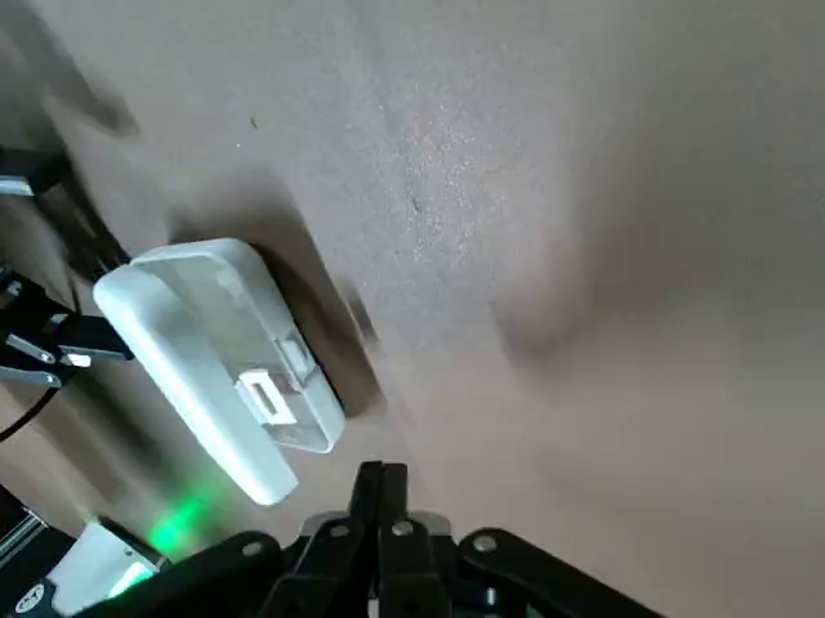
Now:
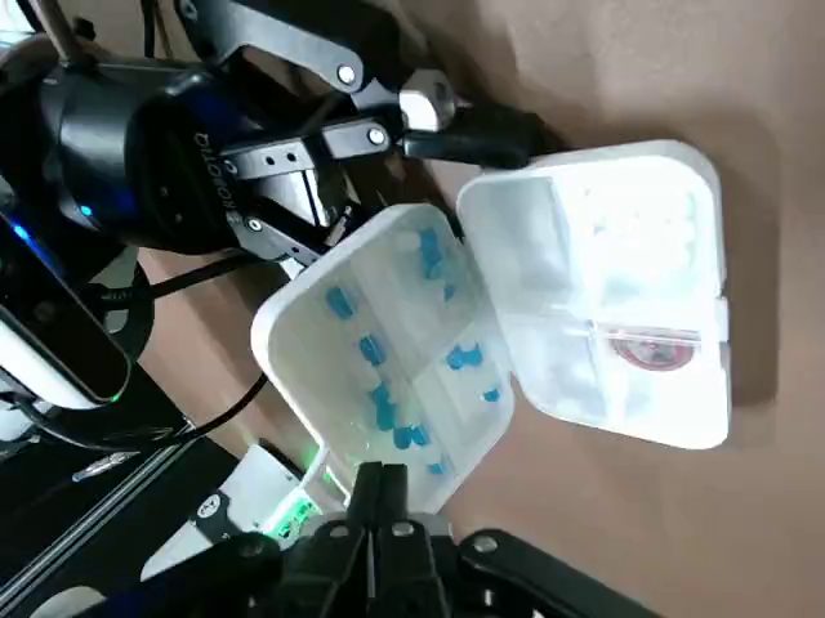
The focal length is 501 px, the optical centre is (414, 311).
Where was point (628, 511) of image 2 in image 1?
hidden
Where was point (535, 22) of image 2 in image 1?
[151, 162]
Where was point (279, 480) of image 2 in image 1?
[117, 557]
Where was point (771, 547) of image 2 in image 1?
hidden
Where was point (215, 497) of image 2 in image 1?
[39, 587]
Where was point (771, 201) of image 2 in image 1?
[301, 275]
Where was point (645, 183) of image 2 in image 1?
[216, 266]
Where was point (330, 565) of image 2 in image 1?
on the gripper
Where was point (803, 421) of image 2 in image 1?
[387, 422]
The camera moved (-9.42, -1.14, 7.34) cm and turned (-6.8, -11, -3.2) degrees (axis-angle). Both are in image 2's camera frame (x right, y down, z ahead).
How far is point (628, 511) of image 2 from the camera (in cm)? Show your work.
Same point in image 1: hidden, so can't triangulate
Depth ≈ 25.6 cm
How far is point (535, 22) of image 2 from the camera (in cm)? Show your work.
Same point in image 1: (151, 162)
Lens distortion: small
Without the rotation = (151, 162) rotated by (6.8, 11, 3.2) degrees = (265, 97)
Parallax in x = 265 - 535 = -270 px
Pixels from centre = 265 - 414 = -149 px
Depth = (focal length × move right - pixels from centre × move ahead) / parallax = (501 × (-9.42) - (-149) × 7.34) / (-270) = (-4719.42 - (-1093.66)) / (-270) = -3625.76 / (-270) = 13.4 cm
